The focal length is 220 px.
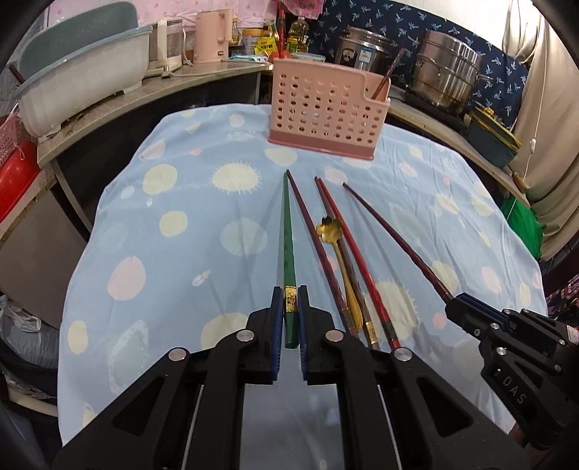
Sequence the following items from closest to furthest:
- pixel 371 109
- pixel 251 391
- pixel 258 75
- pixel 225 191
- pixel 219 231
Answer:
pixel 251 391 → pixel 219 231 → pixel 225 191 → pixel 371 109 → pixel 258 75

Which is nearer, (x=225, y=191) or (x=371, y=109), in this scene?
(x=225, y=191)

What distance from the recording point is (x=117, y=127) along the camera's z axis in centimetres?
54.2

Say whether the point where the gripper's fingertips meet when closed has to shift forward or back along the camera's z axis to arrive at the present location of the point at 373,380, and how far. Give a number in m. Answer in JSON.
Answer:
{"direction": "back", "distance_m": 0.079}

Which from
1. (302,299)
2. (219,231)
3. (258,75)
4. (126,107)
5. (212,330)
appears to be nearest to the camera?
(302,299)

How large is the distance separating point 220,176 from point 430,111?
2.708 feet

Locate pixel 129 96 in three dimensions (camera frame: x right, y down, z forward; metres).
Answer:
(-0.400, -0.345, 0.363)

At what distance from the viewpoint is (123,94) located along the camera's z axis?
1.239ft

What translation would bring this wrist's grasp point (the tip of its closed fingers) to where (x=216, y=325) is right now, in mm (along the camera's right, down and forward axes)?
(-60, 39, 33)

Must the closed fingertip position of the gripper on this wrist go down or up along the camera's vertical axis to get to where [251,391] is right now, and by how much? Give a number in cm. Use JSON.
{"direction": "down", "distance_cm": 8.1}

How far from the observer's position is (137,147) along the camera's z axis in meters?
0.67

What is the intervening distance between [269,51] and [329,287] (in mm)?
1063

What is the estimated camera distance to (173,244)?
205mm

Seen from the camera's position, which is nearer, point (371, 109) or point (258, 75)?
point (371, 109)

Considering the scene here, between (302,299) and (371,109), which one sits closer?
(302,299)

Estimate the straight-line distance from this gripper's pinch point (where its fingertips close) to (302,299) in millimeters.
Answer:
25

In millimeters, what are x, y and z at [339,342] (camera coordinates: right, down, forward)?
(18, 39, 73)

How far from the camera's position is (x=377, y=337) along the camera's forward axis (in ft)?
0.56

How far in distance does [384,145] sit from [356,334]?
0.37m

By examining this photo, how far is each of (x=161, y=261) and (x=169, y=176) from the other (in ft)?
0.44

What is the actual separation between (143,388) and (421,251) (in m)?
0.28

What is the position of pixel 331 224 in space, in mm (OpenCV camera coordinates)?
(44, -11, 232)

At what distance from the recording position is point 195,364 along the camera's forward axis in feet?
0.20

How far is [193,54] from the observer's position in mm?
640

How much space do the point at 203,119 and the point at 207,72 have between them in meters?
0.26

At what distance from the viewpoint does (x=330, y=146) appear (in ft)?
1.13

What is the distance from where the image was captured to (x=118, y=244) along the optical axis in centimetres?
19.2
